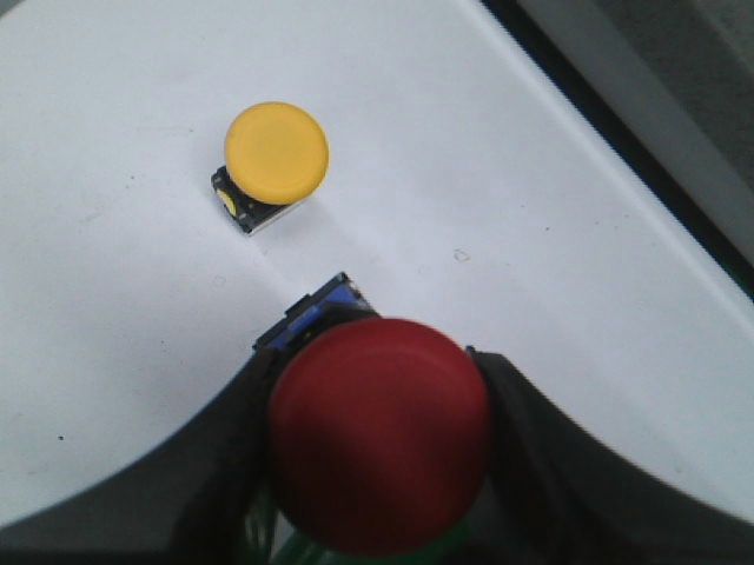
A gripper closing on the yellow button near <276, 144> needs an opening of about 37 millimeters.
